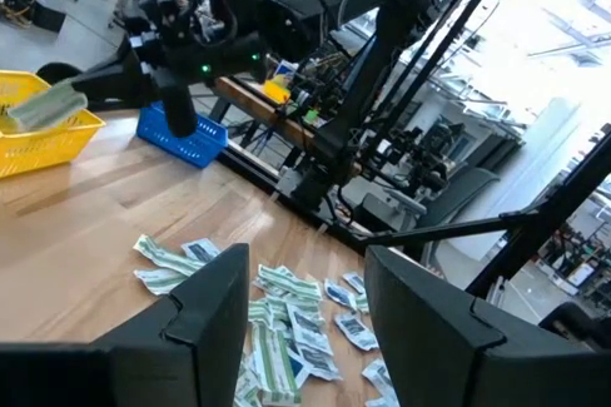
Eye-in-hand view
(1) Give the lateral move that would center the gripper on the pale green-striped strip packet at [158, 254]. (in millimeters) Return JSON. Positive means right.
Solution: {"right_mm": -124}
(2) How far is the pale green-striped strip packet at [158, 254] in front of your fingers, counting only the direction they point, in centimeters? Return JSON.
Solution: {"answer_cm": 26.9}
